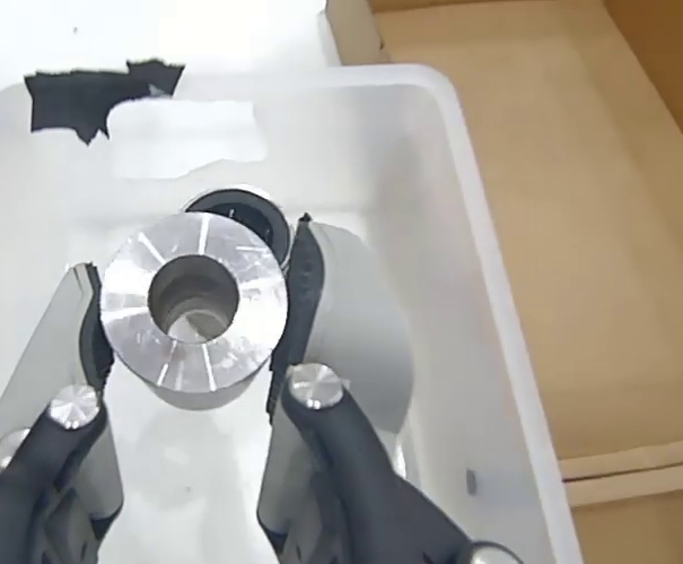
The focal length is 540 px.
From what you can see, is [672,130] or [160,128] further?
[672,130]

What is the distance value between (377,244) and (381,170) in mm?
42

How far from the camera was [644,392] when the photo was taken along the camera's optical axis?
0.971ft

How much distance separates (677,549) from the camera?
0.885 feet

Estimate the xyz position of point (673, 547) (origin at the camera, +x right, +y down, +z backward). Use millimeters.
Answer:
(147, 118, -270)

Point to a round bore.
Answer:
(236, 327)

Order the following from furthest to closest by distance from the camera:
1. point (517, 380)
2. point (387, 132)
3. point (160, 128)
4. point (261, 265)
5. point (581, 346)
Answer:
point (581, 346) > point (387, 132) > point (160, 128) > point (517, 380) > point (261, 265)

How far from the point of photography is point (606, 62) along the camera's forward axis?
39.0cm

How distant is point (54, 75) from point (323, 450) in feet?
0.666

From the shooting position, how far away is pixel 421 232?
0.255 m

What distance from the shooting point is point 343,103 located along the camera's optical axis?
0.781 feet

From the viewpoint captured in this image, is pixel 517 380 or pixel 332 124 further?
pixel 332 124

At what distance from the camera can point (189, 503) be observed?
240 millimetres

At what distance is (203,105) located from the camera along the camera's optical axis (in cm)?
22.4

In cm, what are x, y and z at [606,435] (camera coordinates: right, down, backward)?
(12.2, 7.2, -28.3)

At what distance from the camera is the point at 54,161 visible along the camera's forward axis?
0.780 feet

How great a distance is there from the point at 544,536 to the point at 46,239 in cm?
26.2

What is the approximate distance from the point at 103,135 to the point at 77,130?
1.2cm
